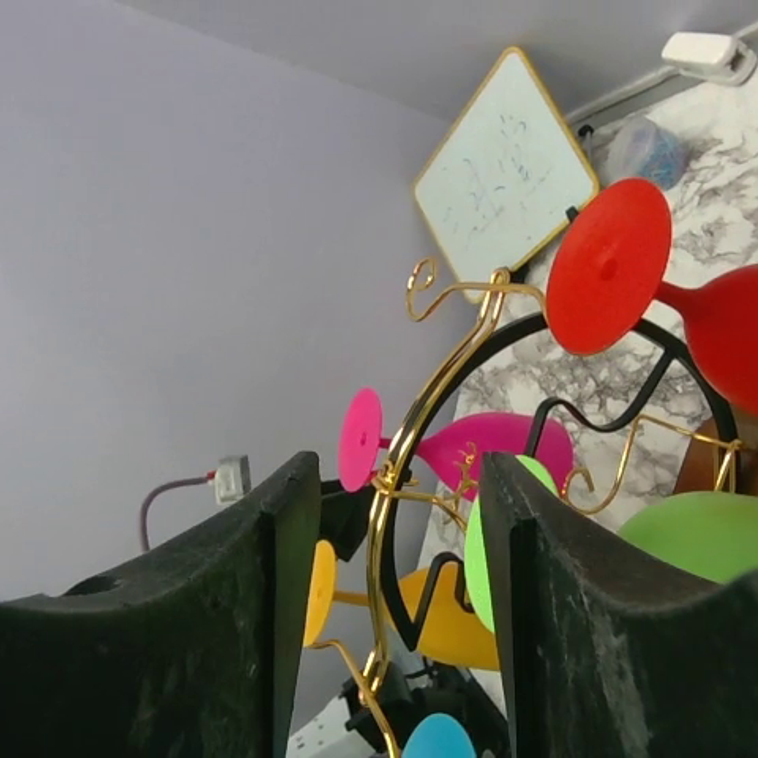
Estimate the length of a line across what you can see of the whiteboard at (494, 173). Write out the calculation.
Real size ~ 21.0 cm
Opposite edges: (460, 116), (540, 248)
Size in pixels = sqrt((540 - 460)**2 + (248 - 116)**2) = 154 px
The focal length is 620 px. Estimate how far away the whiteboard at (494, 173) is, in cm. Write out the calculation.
Depth = focal length * real size / size in pixels = 620 * 21.0 / 154 = 84.5 cm
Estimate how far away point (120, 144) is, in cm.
82.1
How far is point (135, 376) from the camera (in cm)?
85.2
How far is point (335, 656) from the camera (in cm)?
101.2
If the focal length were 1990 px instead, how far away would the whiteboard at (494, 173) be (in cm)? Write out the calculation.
Depth = focal length * real size / size in pixels = 1990 * 21.0 / 154 = 271.4 cm
